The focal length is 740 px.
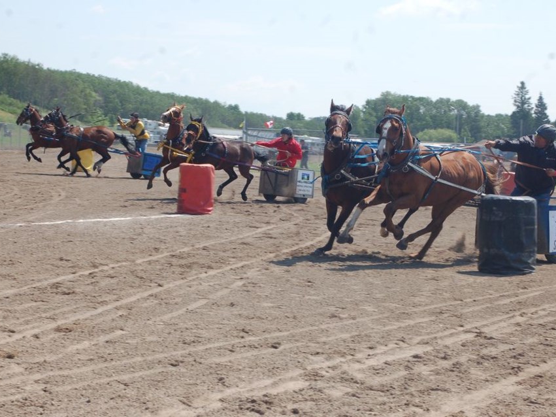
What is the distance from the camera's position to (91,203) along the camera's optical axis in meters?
16.7

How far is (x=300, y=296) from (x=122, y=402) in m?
3.67

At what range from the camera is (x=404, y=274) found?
10.1m

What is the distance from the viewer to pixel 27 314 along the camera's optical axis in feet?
23.3

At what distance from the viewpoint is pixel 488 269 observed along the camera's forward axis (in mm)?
10582

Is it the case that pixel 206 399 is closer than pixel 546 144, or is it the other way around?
pixel 206 399

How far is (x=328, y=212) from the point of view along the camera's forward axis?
39.7ft

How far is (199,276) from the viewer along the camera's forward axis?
928 cm

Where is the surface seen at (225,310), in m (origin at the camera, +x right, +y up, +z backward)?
(-0.54, -1.04, -7.59)

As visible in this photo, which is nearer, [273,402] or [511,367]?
[273,402]

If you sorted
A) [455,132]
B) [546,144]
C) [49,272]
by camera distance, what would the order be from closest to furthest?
1. [49,272]
2. [546,144]
3. [455,132]

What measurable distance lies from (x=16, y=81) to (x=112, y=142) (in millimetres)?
58328

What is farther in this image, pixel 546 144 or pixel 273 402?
pixel 546 144

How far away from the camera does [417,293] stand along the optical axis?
8.83 meters

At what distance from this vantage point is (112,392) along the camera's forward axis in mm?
5113

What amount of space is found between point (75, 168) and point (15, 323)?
1946 cm

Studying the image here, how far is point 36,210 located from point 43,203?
1.37 m

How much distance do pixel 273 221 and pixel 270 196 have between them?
4.47 m

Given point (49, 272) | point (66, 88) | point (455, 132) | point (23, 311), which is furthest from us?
point (66, 88)

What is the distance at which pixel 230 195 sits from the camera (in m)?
20.9

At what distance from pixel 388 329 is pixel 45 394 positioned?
10.8 ft

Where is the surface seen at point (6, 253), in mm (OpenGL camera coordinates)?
(-3706, -619, -10134)

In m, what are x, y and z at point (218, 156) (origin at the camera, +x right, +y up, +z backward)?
(-1.52, 1.32, -18.92)
